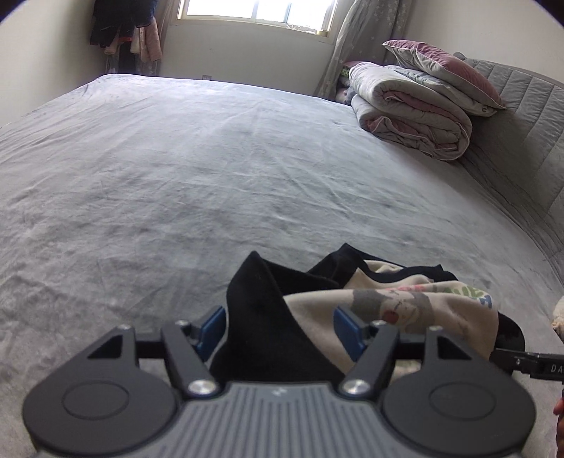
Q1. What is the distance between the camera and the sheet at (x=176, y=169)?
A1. 397 mm

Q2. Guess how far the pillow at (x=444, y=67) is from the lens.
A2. 682 mm

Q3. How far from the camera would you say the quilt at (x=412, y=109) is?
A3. 837 mm

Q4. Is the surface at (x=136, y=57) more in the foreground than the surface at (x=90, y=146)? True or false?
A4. False

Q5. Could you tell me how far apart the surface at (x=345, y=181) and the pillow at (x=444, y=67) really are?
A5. 788 mm

